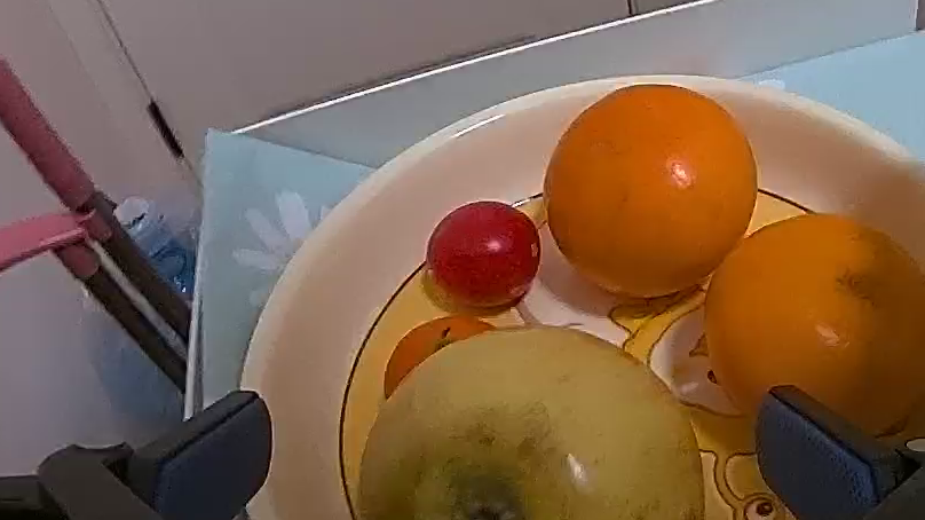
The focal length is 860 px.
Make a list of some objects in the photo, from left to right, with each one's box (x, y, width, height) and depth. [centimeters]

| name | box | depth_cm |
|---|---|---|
| clear plastic bottle | [114, 196, 82, 103] | 80.0 |
| orange fruit | [384, 315, 109, 81] | 21.6 |
| red cherry tomato | [426, 200, 115, 109] | 24.3 |
| orange fruit | [544, 85, 213, 213] | 21.9 |

